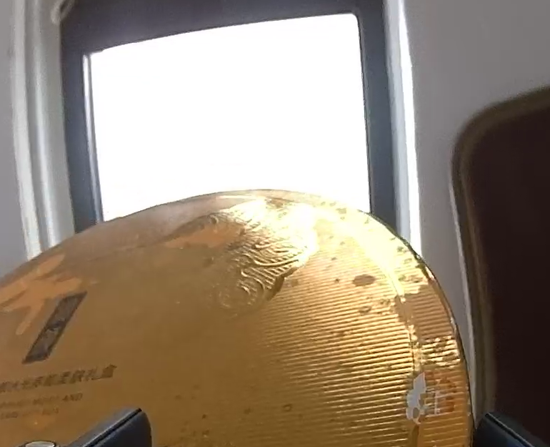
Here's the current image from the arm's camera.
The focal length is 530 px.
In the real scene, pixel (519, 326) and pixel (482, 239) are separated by 10.1 centimetres, point to point.
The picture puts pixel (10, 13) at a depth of 68.6 centimetres.
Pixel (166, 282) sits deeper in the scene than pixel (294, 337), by 4.9 centimetres.
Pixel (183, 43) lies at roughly 76.4 centimetres from the camera.
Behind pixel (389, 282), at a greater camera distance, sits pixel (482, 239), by 39.1 centimetres.
